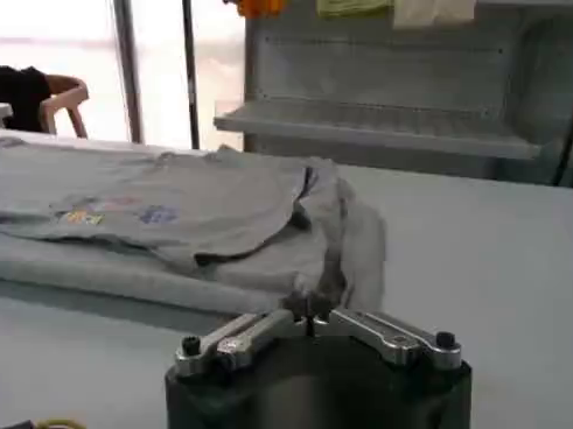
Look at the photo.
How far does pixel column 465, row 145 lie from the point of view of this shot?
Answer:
Approx. 101.3 cm
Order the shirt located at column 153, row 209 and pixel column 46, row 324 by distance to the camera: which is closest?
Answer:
Pixel column 46, row 324
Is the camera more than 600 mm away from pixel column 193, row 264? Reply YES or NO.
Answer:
NO
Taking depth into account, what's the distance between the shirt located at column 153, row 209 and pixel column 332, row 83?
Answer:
Approx. 114.1 cm
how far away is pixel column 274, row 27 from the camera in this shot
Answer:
Approx. 137.5 cm
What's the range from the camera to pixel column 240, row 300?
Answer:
Approx. 26.4 cm
